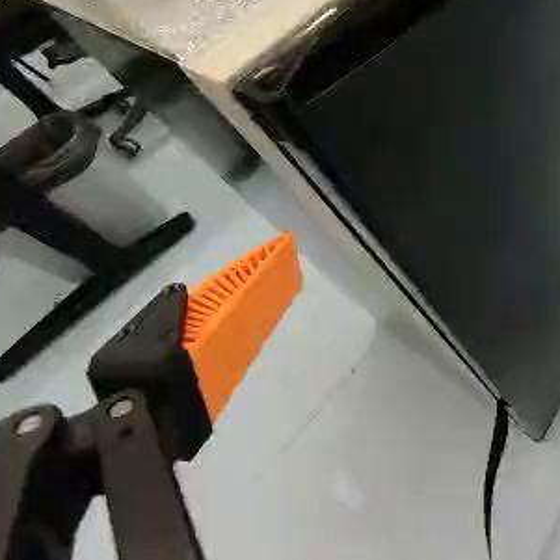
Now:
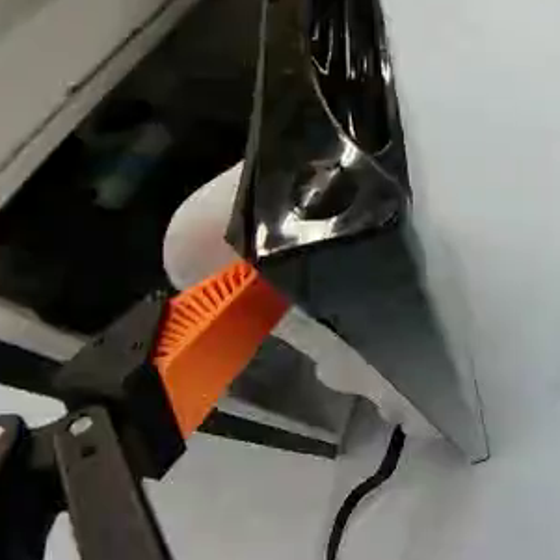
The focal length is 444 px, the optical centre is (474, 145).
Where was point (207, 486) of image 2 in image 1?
[419, 408]
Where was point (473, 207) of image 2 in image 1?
out of view
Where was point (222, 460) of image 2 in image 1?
[433, 390]
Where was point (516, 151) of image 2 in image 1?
out of view
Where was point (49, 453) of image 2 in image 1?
on the gripper
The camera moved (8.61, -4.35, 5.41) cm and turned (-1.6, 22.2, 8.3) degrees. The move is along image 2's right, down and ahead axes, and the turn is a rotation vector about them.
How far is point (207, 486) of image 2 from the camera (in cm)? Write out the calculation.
In image 1: (419, 408)
Lens distortion: too large to triangulate
Depth by eye ≈ 68.1 cm
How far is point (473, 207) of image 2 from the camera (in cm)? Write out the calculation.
In image 1: out of view, so can't triangulate
Depth by eye ≈ 98.5 cm
